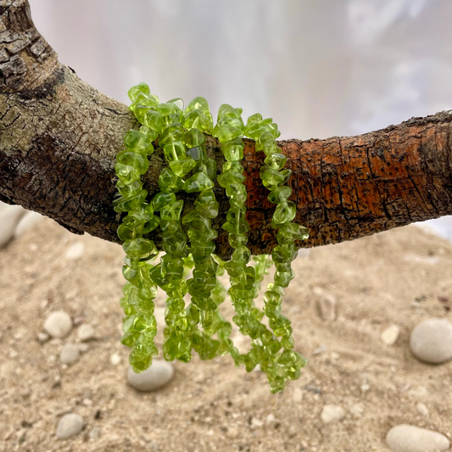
Along the viewing direction, how far away is the round pebble at [151, 376]? Roughly is fine.
23 cm
